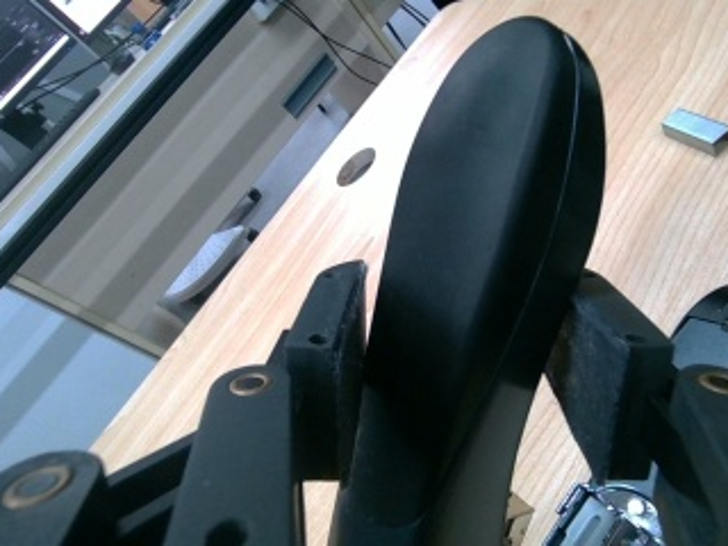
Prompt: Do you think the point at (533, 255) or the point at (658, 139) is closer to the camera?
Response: point at (533, 255)

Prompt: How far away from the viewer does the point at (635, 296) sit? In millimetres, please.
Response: 227

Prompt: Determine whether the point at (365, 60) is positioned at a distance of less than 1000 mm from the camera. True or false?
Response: False

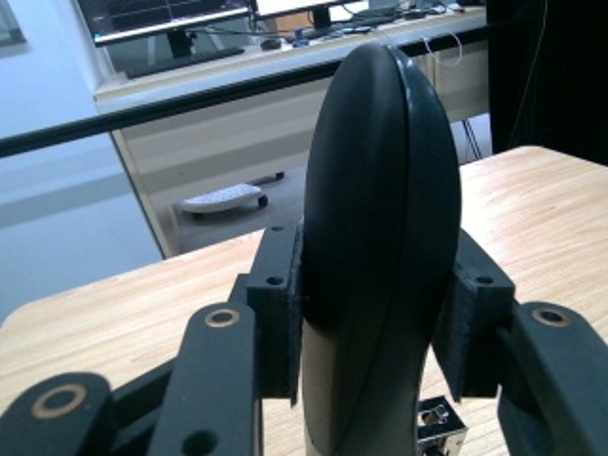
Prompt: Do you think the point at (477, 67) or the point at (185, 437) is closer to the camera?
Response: point at (185, 437)

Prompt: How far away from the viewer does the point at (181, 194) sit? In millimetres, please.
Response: 1524

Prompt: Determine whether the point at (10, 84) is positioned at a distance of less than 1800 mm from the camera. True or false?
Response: True

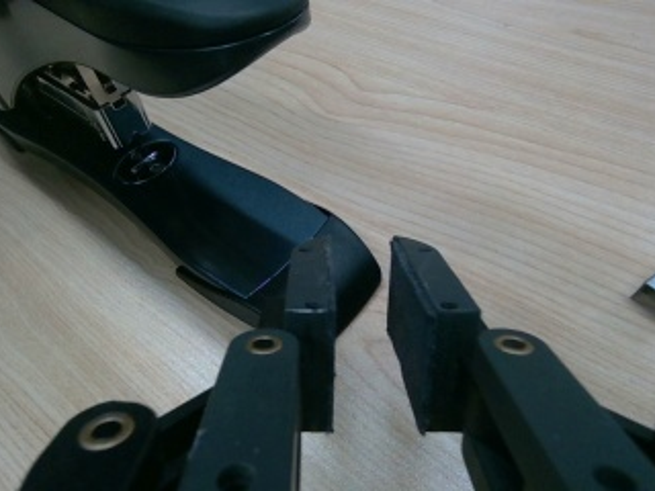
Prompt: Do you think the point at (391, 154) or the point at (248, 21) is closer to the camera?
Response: point at (248, 21)

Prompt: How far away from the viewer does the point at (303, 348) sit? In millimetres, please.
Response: 75

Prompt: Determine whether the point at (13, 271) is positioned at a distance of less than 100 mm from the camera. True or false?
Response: False

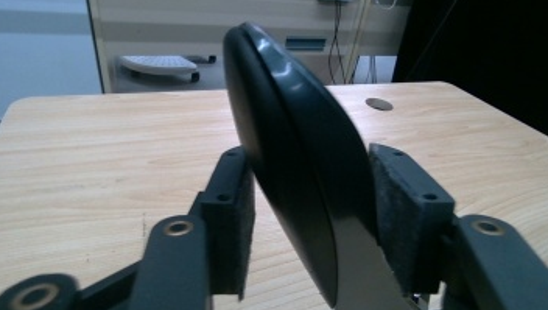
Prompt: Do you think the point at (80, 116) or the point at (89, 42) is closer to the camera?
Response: point at (80, 116)

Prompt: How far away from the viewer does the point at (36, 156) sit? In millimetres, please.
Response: 363

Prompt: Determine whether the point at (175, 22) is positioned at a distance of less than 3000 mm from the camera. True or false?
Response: True

